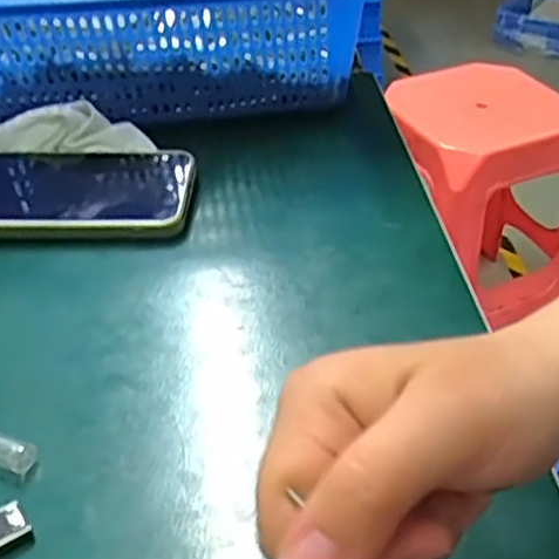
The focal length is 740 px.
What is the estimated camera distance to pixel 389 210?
44.4cm

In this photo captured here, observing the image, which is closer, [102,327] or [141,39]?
[102,327]

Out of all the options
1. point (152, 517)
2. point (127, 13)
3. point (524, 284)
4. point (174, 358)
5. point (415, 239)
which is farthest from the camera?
point (524, 284)

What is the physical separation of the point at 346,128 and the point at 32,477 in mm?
322

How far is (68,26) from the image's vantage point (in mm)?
484

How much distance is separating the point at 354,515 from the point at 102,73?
1.373 feet

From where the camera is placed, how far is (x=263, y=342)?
0.364 m

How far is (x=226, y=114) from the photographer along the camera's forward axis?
1.774 feet

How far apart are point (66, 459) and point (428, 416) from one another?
0.674 feet

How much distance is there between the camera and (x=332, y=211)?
453 millimetres

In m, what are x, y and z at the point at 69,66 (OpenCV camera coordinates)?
(-0.126, -0.130, 0.503)

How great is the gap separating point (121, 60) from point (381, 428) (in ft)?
1.313

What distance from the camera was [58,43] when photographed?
49.2cm

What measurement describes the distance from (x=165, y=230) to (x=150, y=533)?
7.66 inches

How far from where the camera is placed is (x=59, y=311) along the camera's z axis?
402 millimetres

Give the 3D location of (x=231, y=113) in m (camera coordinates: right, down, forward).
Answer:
(-0.030, -0.114, 0.540)

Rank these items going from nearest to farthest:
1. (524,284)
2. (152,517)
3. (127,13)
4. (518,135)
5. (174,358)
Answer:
1. (152,517)
2. (174,358)
3. (127,13)
4. (518,135)
5. (524,284)

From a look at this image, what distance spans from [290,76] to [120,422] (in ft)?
0.946

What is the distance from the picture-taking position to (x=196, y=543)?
0.278 meters

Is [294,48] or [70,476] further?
[294,48]

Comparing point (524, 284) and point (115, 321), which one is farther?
point (524, 284)

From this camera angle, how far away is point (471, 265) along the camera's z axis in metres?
1.337

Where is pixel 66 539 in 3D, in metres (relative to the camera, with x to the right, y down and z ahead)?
(-0.080, 0.099, 0.288)
